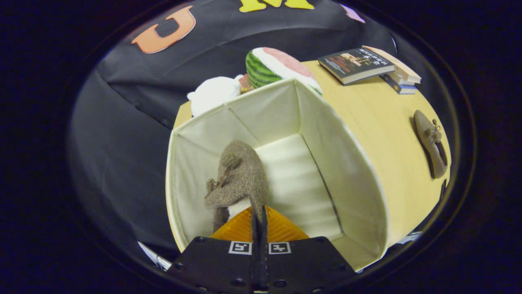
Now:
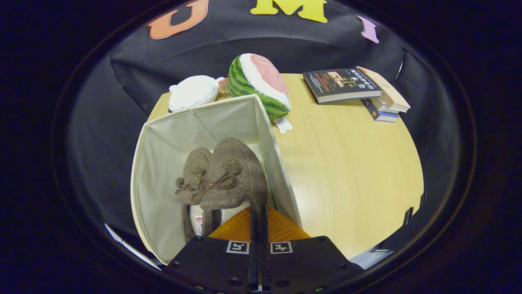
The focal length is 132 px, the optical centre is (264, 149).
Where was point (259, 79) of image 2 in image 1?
[283, 67]
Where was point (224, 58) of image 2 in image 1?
[234, 58]
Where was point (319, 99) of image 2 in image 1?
[344, 80]
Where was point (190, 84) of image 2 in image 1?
[209, 86]
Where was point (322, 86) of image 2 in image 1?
[342, 68]
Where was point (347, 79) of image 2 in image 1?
[361, 58]
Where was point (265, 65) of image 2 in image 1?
[282, 55]
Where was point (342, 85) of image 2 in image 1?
[359, 64]
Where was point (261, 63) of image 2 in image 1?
[277, 53]
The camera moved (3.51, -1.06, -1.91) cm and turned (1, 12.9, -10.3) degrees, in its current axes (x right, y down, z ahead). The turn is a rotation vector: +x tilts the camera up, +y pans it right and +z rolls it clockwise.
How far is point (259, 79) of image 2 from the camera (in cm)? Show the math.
Same point in image 1: (283, 67)
Lens distortion: too large to triangulate
Depth: about 25.7 cm
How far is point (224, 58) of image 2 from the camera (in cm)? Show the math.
Same point in image 1: (234, 58)
Lens distortion: too large to triangulate
Depth: about 44.2 cm
